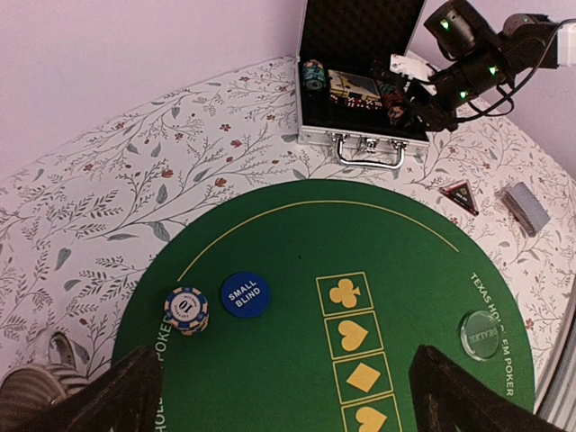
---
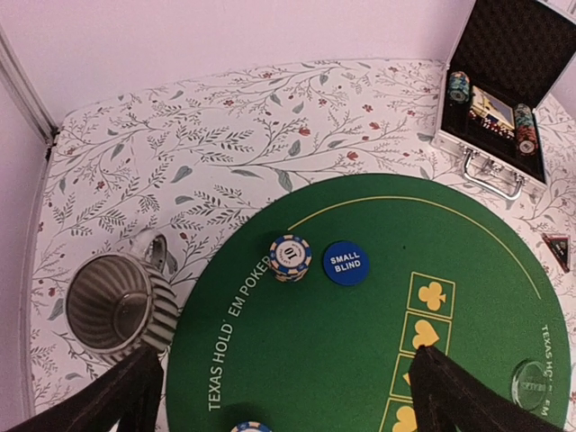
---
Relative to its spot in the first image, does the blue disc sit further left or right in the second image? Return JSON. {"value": "right"}
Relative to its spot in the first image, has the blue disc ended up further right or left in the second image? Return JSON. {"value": "right"}
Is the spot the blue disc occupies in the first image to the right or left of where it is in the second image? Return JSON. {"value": "left"}
